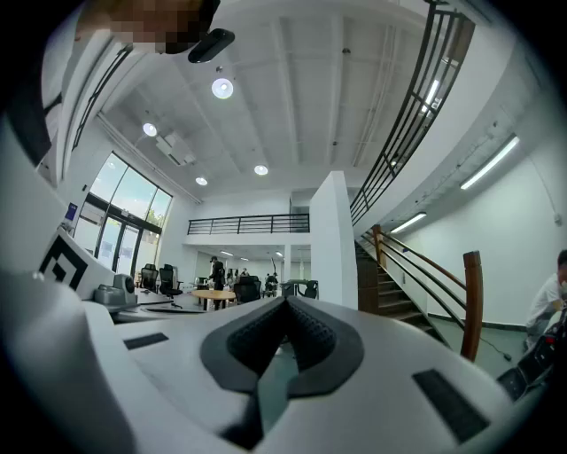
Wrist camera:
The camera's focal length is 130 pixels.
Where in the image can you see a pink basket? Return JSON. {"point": null}
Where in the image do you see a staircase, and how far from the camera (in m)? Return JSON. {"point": [399, 285], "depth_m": 1.85}
